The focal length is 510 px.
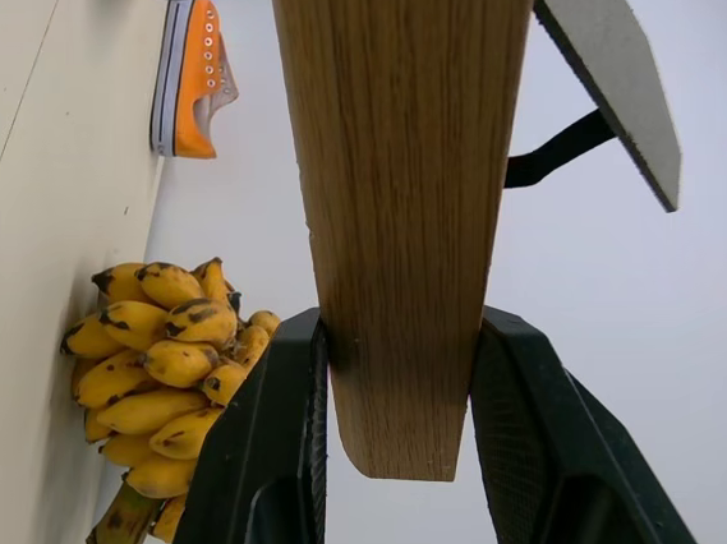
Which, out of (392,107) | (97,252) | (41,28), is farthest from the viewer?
(97,252)

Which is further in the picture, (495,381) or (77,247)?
(77,247)

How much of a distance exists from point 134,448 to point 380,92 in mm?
425

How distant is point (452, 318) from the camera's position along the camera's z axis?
0.084 m

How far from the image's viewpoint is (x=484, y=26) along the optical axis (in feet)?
0.200

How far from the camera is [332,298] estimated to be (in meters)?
0.086

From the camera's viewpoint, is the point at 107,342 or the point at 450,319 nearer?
the point at 450,319

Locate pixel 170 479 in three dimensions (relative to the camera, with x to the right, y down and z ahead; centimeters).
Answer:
(-15.5, 16.8, 39.7)

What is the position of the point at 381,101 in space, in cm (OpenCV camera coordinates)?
(0.2, -2.2, 6.6)

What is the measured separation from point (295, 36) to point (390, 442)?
0.280ft

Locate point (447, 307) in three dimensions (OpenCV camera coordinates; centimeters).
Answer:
(1.4, 0.6, 8.3)

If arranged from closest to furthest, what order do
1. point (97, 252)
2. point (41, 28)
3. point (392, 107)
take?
point (392, 107) < point (41, 28) < point (97, 252)

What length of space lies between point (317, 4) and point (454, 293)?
4.6cm

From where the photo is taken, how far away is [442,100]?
0.066 m

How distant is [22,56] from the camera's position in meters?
0.301

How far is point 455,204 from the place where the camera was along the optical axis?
0.073m

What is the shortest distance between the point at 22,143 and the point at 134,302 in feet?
0.477

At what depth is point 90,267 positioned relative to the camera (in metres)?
0.471

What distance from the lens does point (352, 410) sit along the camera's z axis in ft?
0.348

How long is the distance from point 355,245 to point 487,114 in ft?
0.087

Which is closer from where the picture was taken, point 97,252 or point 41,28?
point 41,28

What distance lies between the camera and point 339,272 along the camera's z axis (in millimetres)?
81
